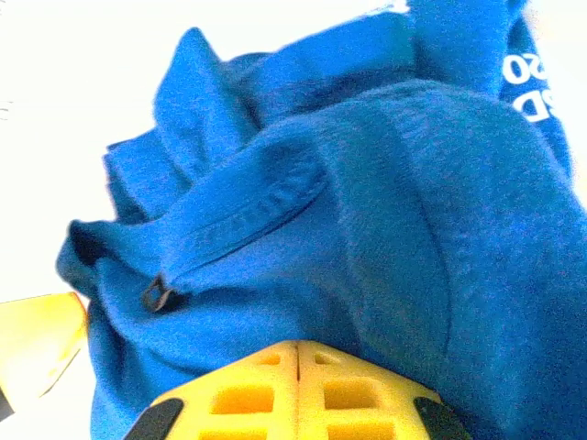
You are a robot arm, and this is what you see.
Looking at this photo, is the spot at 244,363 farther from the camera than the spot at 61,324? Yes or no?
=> No.
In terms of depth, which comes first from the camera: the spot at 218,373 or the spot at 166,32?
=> The spot at 218,373.
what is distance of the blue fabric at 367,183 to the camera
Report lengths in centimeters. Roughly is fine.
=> Around 8 centimetres.
